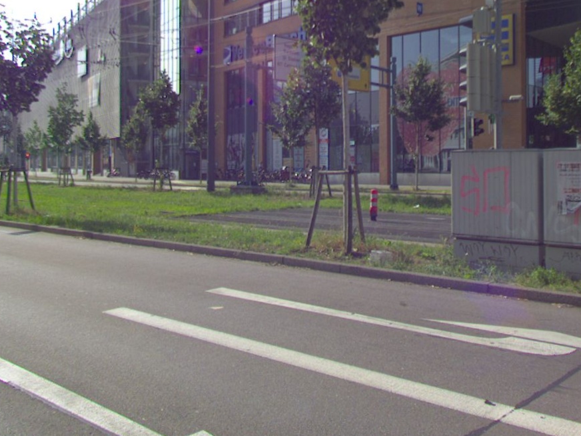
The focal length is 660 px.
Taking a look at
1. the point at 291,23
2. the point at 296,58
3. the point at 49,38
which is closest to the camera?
the point at 49,38

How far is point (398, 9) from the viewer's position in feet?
32.3

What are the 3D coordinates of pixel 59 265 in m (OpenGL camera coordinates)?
(-3.32, -0.64, -9.72)

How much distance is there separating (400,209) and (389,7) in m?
12.7

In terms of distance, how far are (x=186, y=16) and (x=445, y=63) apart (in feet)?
114

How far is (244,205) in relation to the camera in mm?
25947

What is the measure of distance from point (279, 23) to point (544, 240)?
167 ft

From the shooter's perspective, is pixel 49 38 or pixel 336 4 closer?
pixel 336 4

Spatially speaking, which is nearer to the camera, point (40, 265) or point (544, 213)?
point (544, 213)

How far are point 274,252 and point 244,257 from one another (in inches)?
23.7

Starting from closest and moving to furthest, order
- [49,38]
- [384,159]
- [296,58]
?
[49,38], [296,58], [384,159]

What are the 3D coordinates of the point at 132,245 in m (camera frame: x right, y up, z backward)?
(-2.69, -0.44, -11.54)

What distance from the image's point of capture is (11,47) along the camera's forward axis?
17.6 meters

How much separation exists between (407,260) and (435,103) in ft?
97.0

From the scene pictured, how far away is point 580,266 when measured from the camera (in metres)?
7.41

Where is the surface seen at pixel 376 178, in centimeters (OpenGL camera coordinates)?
(628, 286, -4837)

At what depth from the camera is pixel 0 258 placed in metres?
10.5

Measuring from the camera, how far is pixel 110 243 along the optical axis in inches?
472

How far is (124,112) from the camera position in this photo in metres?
77.4

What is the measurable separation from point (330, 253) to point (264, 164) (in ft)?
163

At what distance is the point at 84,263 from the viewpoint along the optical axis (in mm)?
9835

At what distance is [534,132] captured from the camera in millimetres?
45014

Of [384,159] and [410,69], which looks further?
[384,159]
